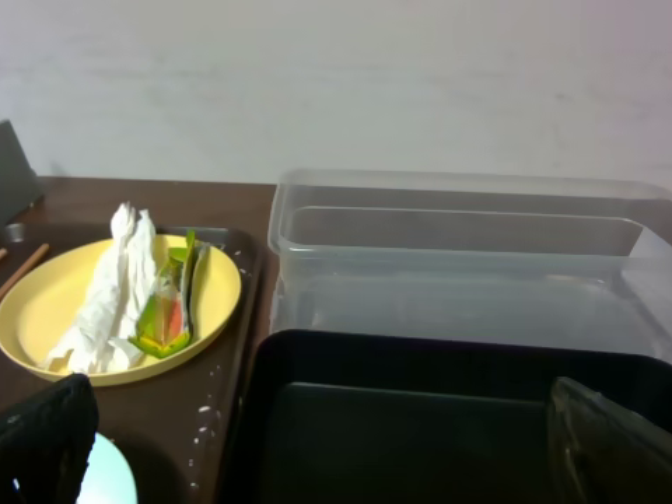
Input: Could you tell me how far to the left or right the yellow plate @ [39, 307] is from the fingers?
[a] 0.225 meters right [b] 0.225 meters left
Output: [b]
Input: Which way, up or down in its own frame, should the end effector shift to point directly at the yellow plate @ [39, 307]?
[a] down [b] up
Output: [a]
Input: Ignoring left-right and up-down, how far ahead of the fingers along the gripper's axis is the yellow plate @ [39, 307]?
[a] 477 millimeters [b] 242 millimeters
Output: [b]
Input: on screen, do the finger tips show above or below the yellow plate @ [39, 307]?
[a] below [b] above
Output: [a]
